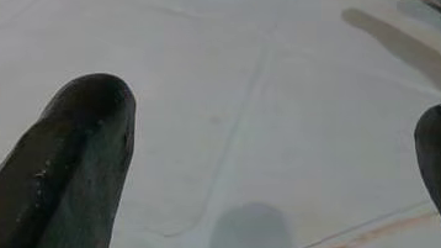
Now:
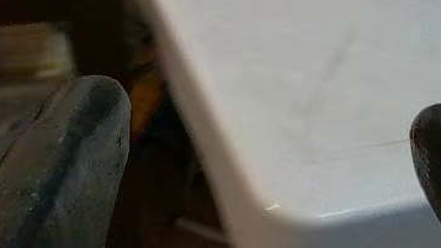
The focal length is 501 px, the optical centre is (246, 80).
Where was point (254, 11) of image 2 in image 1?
out of view
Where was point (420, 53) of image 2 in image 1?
hidden
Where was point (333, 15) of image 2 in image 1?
out of view
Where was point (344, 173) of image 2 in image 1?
out of view
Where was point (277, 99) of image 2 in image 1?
out of view
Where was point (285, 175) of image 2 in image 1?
out of view
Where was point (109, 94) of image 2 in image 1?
on the gripper
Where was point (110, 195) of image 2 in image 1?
on the gripper
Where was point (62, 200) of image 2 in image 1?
on the gripper
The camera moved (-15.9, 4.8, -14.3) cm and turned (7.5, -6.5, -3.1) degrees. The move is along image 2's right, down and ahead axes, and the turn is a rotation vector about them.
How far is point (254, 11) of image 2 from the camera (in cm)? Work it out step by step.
Same point in image 1: out of view, so can't triangulate
Depth ≈ 36.5 cm
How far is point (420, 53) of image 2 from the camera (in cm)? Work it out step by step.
Same point in image 1: hidden, so can't triangulate
Depth ≈ 31.7 cm
